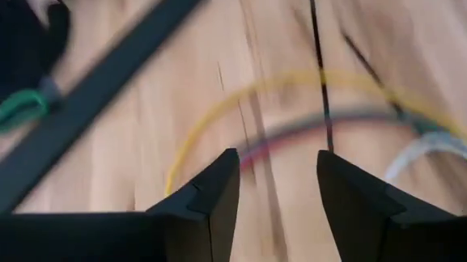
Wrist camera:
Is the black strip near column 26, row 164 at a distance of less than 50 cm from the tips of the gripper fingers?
Yep.
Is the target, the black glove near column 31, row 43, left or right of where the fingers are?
left
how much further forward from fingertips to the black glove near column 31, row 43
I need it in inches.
8.8
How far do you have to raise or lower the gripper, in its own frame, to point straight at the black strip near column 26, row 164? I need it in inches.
down by 3.0
